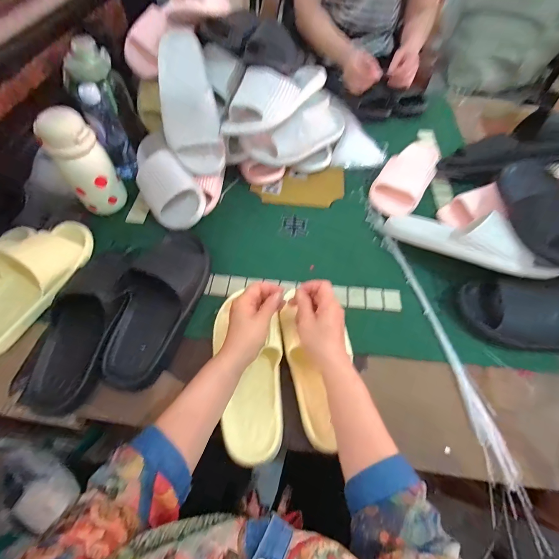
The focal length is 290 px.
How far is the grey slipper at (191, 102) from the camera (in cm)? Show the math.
Opposite edges: (174, 28), (201, 176)
Physical size across the view ≈ 28.5 cm
Apparent size = √((201 − 174)² + (176 − 28)²) = 150 px
Distance from the camera = focal length × physical size ÷ apparent size = 290 × 28.5 ÷ 150 = 55.1 cm
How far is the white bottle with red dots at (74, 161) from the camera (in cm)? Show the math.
Opposite edges: (46, 108), (119, 211)
Physical size across the view ≈ 22.9 cm
Apparent size = √((119 − 46)² + (211 − 108)²) = 126 px
Distance from the camera = focal length × physical size ÷ apparent size = 290 × 22.9 ÷ 126 = 52.7 cm
